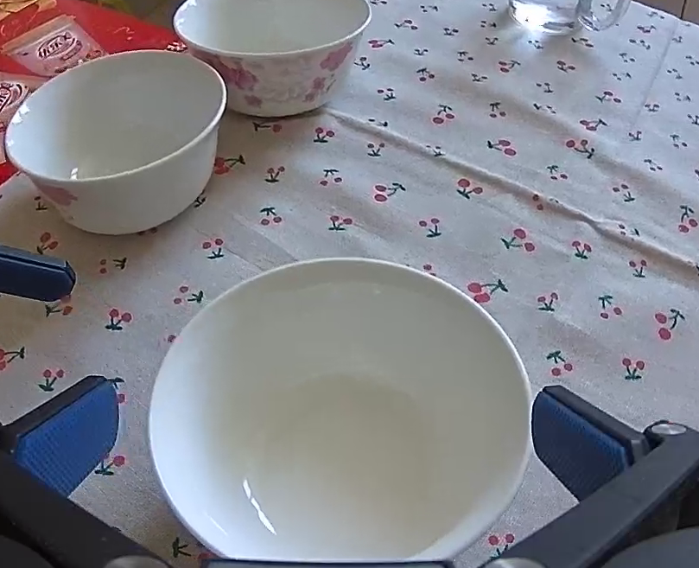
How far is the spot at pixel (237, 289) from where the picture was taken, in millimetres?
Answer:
about 194 mm
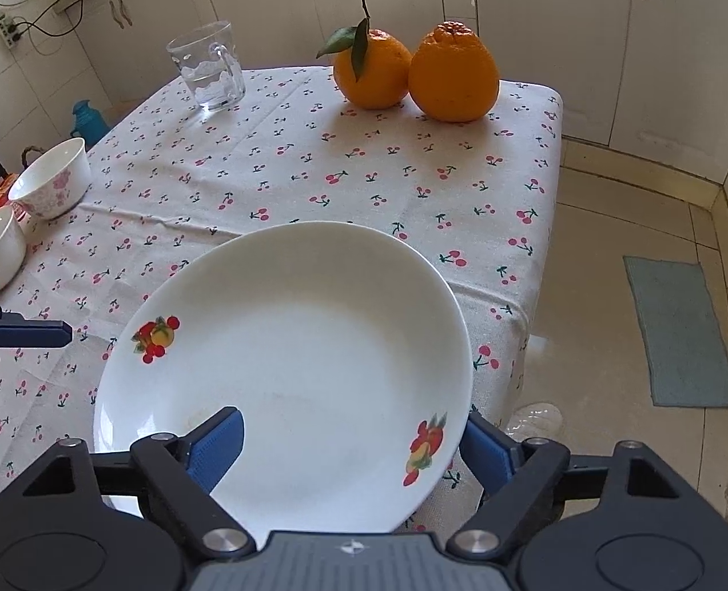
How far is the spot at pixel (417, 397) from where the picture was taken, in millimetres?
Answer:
about 168 mm
